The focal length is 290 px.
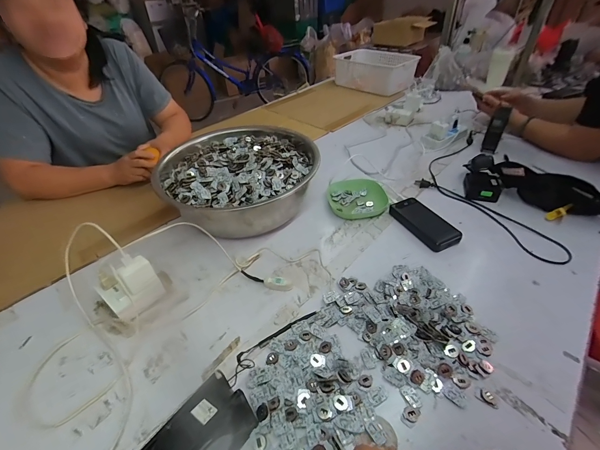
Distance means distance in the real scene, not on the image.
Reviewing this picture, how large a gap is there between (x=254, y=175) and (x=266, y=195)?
0.055m

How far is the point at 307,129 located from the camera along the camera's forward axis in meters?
1.157

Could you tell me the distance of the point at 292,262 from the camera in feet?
1.982

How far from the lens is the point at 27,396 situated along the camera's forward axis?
1.430 ft

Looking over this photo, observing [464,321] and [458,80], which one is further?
[458,80]

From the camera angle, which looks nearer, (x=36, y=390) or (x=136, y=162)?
(x=36, y=390)

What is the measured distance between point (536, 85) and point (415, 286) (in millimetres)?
1700

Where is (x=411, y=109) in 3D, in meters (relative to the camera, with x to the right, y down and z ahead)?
(0.417, -0.432, 1.091)

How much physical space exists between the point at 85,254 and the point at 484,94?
1.305 meters

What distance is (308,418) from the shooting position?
1.250ft

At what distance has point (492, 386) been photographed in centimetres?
40.8

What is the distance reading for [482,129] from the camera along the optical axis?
3.216 feet

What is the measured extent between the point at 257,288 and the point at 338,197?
0.337 meters

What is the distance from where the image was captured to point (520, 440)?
0.364 metres

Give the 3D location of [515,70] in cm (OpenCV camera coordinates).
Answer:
(108.7, -78.0, 146.2)

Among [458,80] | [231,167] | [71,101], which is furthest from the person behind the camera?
[458,80]

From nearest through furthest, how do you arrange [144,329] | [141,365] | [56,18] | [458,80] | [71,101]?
[141,365], [144,329], [56,18], [71,101], [458,80]

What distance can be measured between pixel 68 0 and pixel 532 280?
4.128 ft

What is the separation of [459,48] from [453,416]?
1.861 m

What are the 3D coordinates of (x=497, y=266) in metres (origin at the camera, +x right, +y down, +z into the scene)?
(0.395, 0.083, 0.582)

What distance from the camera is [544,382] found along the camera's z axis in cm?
41.1

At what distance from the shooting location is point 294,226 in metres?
0.683

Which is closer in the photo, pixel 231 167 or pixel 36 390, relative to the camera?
pixel 36 390
